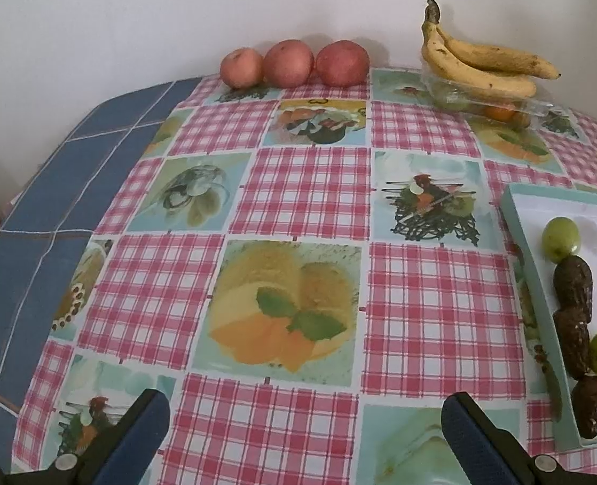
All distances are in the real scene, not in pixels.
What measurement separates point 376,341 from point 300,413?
0.236ft

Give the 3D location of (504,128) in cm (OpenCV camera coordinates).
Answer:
(26.9, -16.3, 35.8)

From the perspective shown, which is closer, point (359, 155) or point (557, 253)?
point (557, 253)

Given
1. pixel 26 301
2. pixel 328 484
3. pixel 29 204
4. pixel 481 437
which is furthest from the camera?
pixel 29 204

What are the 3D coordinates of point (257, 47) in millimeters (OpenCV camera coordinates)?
(-73, -351, 509)

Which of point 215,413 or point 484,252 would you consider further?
point 484,252

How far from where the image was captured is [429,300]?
0.750ft

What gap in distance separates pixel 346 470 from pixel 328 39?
1.900 ft

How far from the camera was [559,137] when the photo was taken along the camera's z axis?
35.6 cm

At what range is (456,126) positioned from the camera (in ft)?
1.189

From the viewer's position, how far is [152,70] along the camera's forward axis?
554 mm

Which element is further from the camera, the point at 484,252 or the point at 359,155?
the point at 359,155

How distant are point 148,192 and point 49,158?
0.356 metres

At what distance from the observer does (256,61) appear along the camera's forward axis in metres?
0.453

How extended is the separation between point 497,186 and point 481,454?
30.2 centimetres

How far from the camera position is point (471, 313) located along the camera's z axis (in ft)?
0.715

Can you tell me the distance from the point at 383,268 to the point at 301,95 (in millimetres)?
311

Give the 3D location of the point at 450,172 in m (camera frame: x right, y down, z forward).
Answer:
(0.155, -0.077, 0.309)

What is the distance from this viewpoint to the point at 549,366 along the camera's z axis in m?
0.173

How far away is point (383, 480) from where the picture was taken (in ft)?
0.504

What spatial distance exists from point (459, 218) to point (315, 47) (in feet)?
1.313

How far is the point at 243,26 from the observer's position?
480 mm

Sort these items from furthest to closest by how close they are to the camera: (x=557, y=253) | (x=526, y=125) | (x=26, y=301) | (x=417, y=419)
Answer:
(x=526, y=125), (x=26, y=301), (x=557, y=253), (x=417, y=419)
